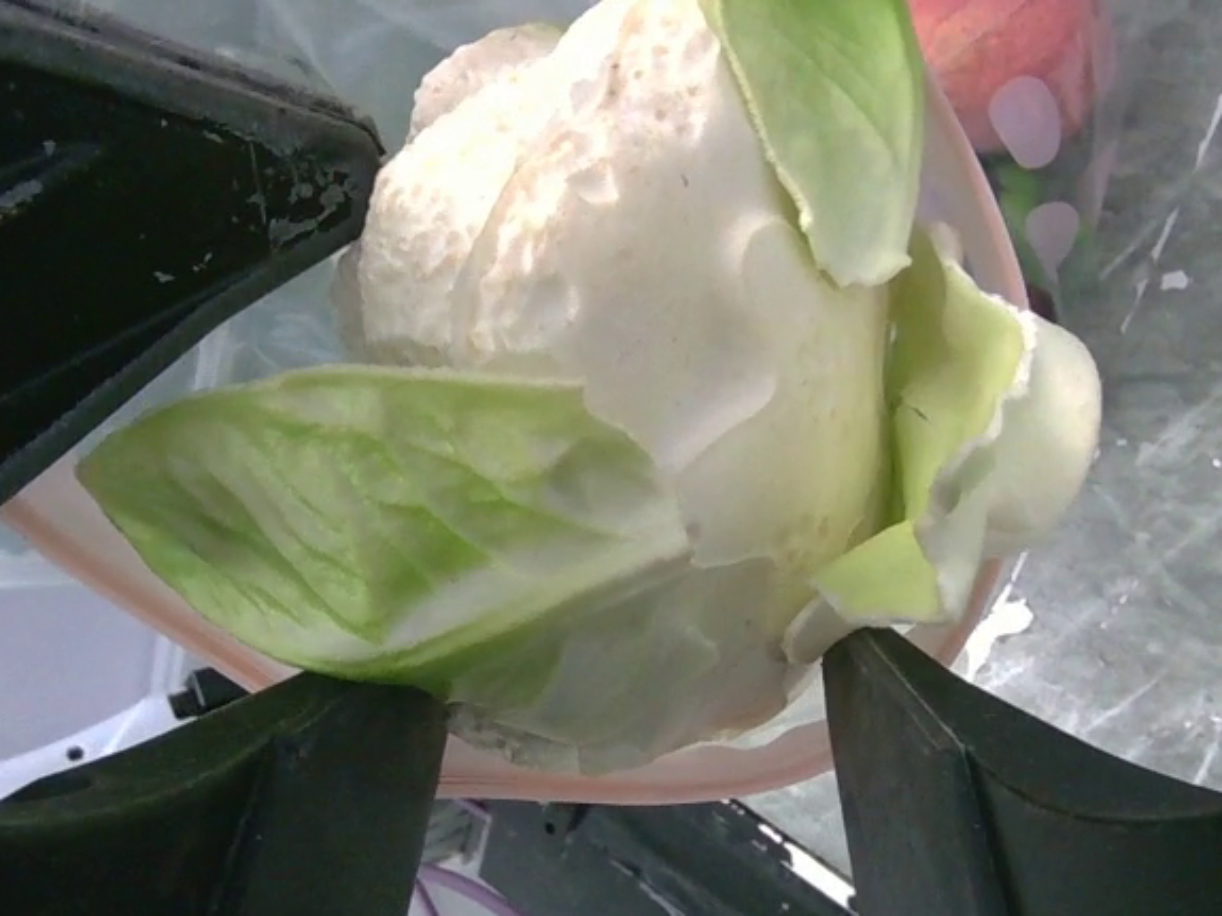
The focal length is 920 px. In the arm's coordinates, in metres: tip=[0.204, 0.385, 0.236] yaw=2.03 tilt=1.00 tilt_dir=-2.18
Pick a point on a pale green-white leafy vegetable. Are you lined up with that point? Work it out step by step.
Pale green-white leafy vegetable: pixel (676, 447)
Spot straight below the gripper: (1036, 537)
Error right in the picture ≈ 0.031 m, after correcting for the viewing angle (in raw pixels, the point is left of the landing spot)
Error up in the picture ≈ 0.027 m
Picture right, in the arm's axes = (cos(yaw), sin(yaw)) = (cos(2.03), sin(2.03)) = (-0.443, 0.896)
Picture up, in the arm's axes = (-sin(yaw), cos(yaw)) = (-0.896, -0.443)
Move = error right × picture right + error up × picture up = 0.031 × (-0.443, 0.896) + 0.027 × (-0.896, -0.443) = (-0.038, 0.016) m
New position = tip + move = (0.204, 0.385) + (-0.038, 0.016) = (0.166, 0.401) m
Distance to move = √((-0.038)² + 0.016²) = 0.041 m
Lined up (within 0.02 m)? 0.041 ≥ 0.02, so no
